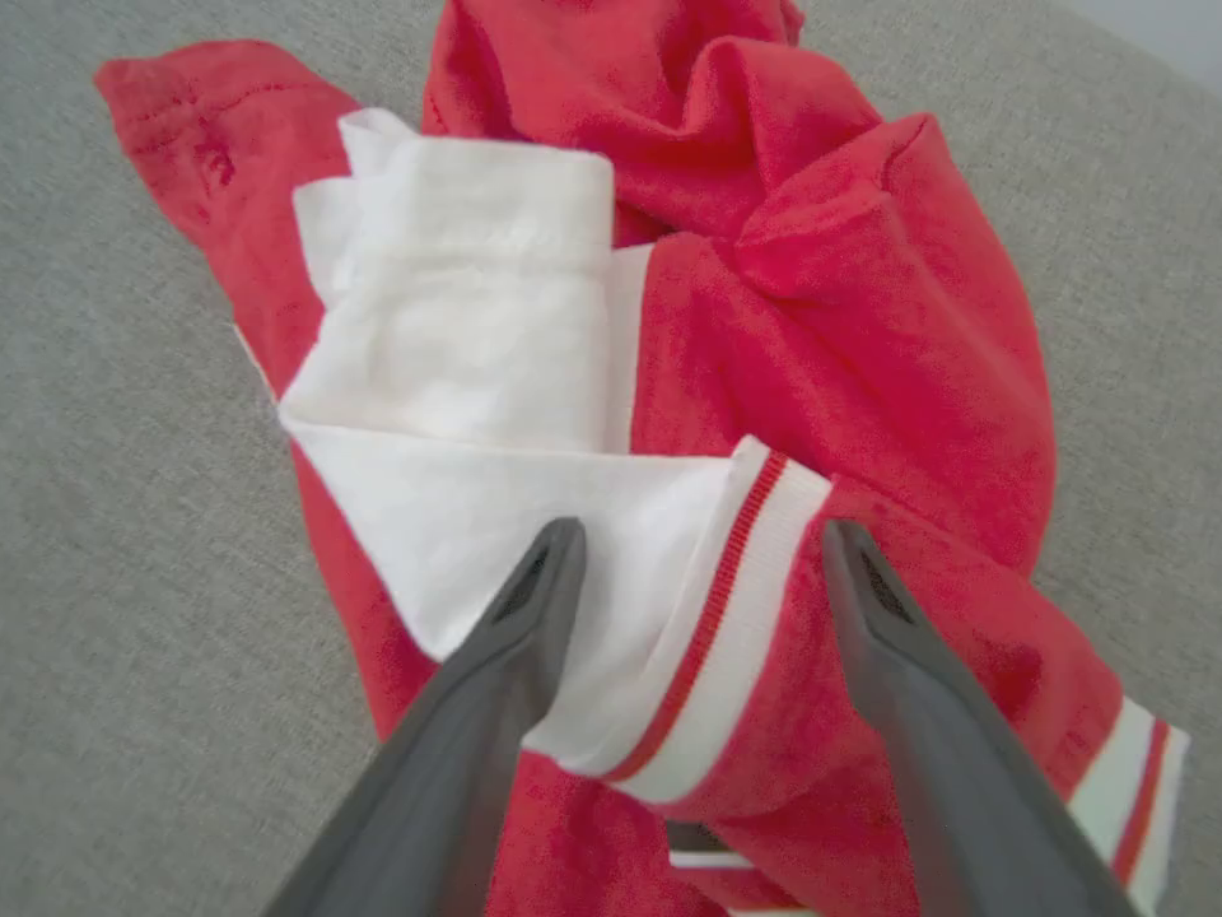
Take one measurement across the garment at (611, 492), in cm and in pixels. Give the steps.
Real span ≈ 14.7 cm
Edge pixels: (341, 612), (1027, 310)
Span in pixels = √((1027 - 341)² + (612 - 310)²) = 750 px
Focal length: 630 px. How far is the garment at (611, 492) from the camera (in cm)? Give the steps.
Distance from the camera = focal length × real span / span in pixels = 630 × 14.7 / 750 = 12.3 cm
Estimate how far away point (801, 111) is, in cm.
11.9
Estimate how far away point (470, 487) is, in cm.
10.3
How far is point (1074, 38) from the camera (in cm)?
20.3
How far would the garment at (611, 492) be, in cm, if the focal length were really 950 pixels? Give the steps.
Distance from the camera = focal length × real span / span in pixels = 950 × 14.7 / 750 = 18.6 cm
